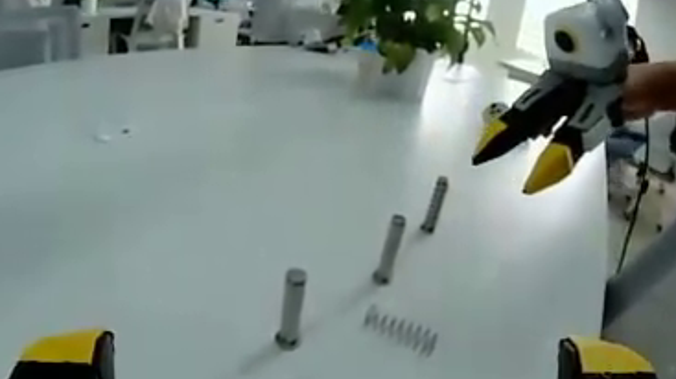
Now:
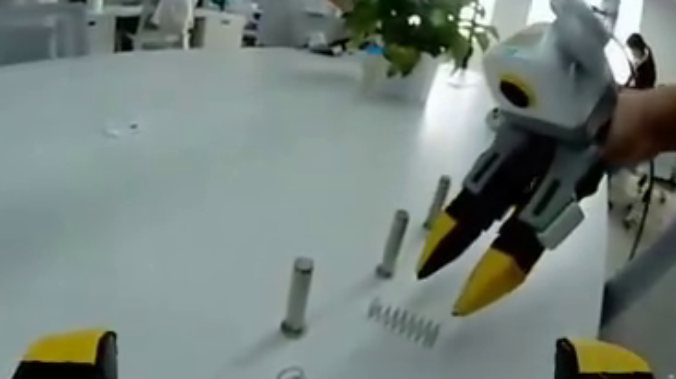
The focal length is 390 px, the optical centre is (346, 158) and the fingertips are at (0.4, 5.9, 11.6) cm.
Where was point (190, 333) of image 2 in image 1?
[184, 344]
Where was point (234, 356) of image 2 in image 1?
[229, 366]
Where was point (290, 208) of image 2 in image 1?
[283, 214]
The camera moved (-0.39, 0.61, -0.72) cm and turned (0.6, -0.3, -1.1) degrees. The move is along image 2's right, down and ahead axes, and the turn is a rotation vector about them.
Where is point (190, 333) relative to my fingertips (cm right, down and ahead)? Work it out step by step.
In image 1: (184, 344)
Lens distortion: too large to triangulate
Estimated depth ≈ 21.0 cm
Right of the camera ≈ -9.6 cm
Down from the camera ≈ 10.9 cm
Offset = (right, down, depth) - fingertips = (-9.6, 10.9, 21.0) - (0.4, 5.9, 11.6) = (-10.0, 5.0, 9.4) cm
Between the fingers? no
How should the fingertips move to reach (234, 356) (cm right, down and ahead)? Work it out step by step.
In image 1: (229, 366)
Lens distortion: too large to triangulate
Estimated depth ≈ 20.3 cm
Right of the camera ≈ -6.6 cm
Down from the camera ≈ 11.7 cm
Offset = (right, down, depth) - fingertips = (-6.6, 11.7, 20.3) - (0.4, 5.9, 11.6) = (-7.0, 5.8, 8.7) cm
Between the fingers? no
